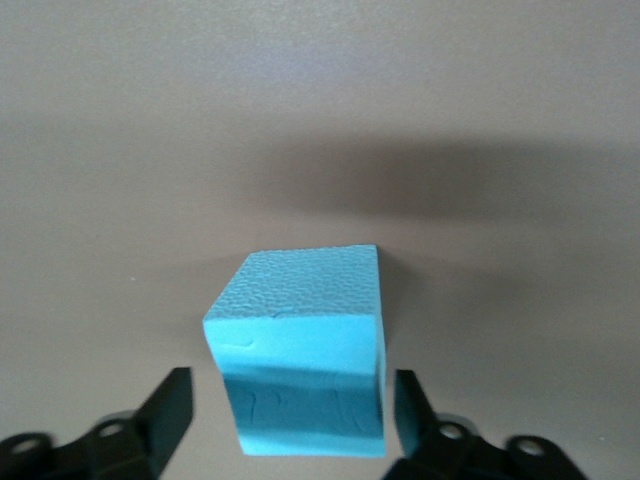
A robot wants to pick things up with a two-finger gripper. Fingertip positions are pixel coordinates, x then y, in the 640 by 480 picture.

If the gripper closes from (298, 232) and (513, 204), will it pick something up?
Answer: No

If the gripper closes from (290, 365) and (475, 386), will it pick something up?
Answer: No

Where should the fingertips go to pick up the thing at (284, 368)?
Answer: [[213, 295], [400, 306]]

